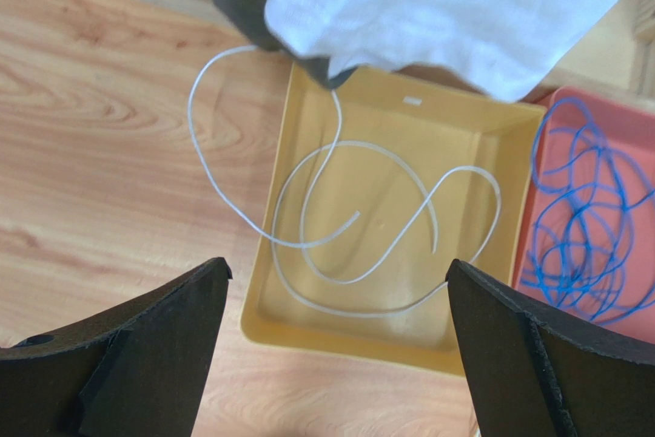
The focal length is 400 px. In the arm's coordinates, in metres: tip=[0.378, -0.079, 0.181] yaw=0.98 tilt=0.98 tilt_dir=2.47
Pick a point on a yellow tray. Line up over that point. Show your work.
Yellow tray: pixel (446, 128)
Going straight down, the gripper lands at: (313, 266)
Gap right in the image ≈ 0.112 m
Gap up in the image ≈ 0.118 m
Image right, in the arm's axes = (cos(yaw), sin(yaw)) = (cos(0.98), sin(0.98)) = (0.557, 0.830)
Image up, in the arm's axes = (-sin(yaw), cos(yaw)) = (-0.830, 0.557)
Move = gap right × image right + gap up × image up = 0.112 × (0.557, 0.830) + 0.118 × (-0.830, 0.557) = (-0.036, 0.159) m
Target = tip + move = (0.378, -0.079) + (-0.036, 0.159) = (0.342, 0.080) m
Distance to move = √((-0.036)² + 0.159²) = 0.163 m
Already lined up (within 0.02 m)? 0.163 ≥ 0.02, so no
